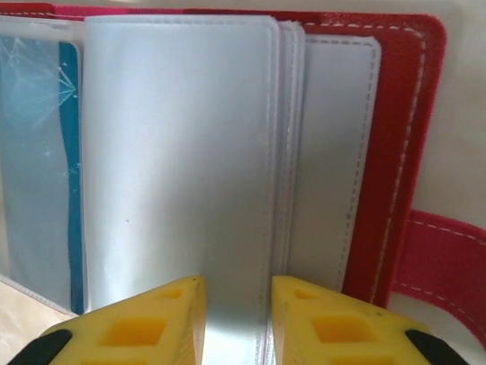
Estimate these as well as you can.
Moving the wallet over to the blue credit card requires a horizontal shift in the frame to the left.
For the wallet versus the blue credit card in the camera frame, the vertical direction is down.
